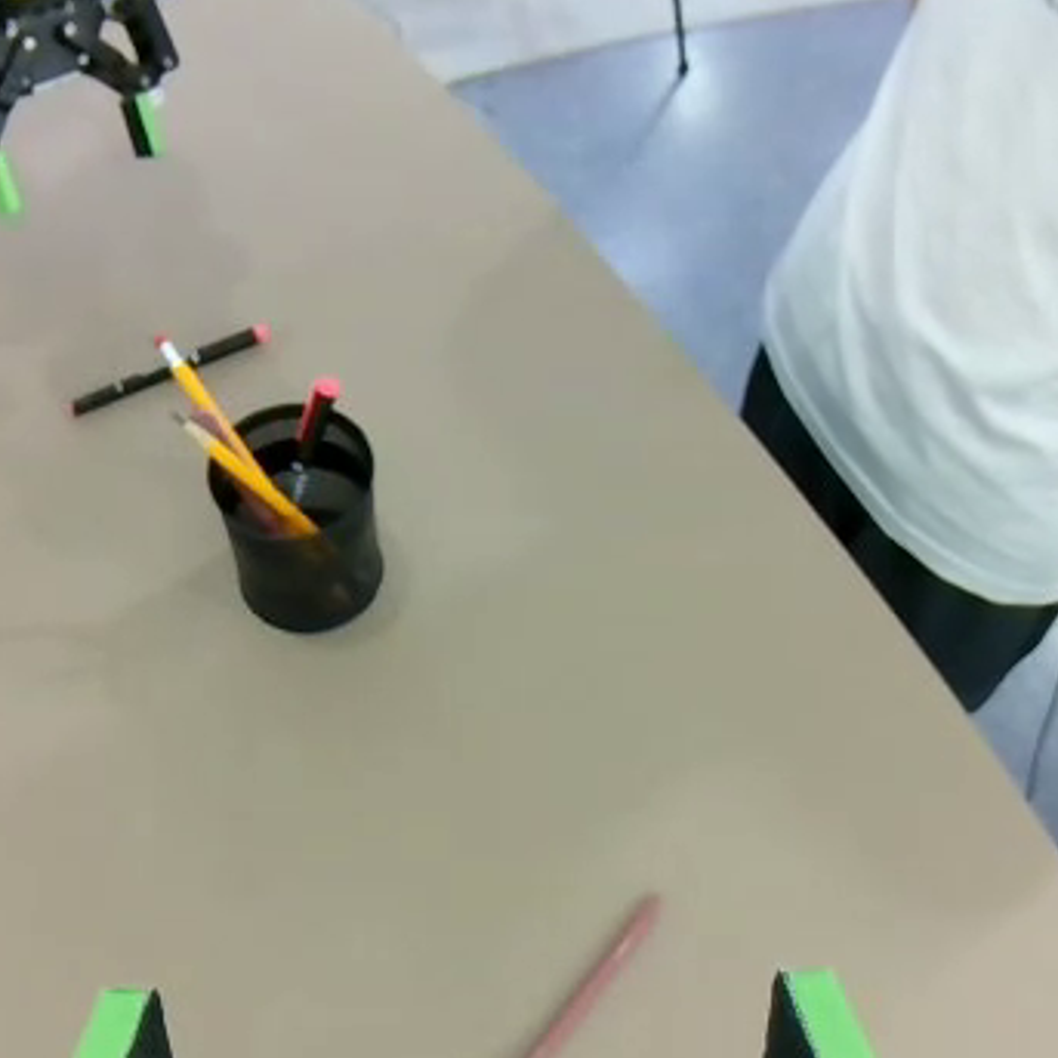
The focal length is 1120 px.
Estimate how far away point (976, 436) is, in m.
0.666
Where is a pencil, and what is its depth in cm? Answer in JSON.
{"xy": [646, 911], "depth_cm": 54.3}
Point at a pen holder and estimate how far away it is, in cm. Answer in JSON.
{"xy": [303, 584], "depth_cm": 56.8}
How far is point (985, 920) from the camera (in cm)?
54.3
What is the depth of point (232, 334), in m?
0.691
